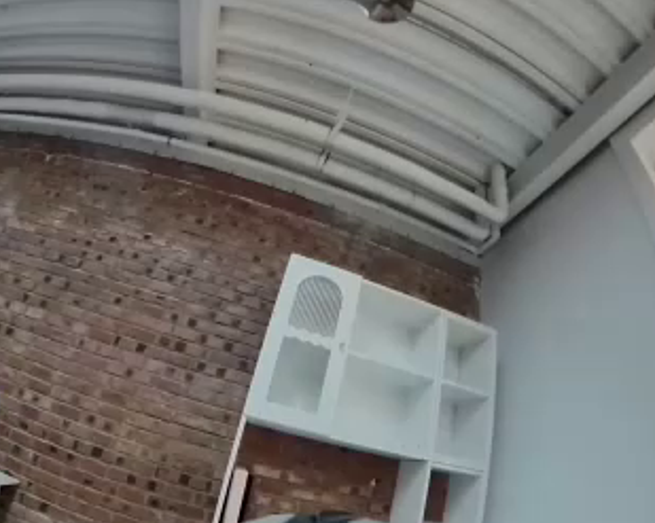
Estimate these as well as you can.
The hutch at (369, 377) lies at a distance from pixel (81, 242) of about 154.3 centimetres.
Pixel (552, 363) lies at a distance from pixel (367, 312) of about 83.7 centimetres.
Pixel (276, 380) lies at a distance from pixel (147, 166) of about 148.6 centimetres.
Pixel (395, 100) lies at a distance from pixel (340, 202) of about 62.6 centimetres.
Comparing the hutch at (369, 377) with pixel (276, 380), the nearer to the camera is pixel (276, 380).
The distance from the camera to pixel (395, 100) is 168.6 centimetres.
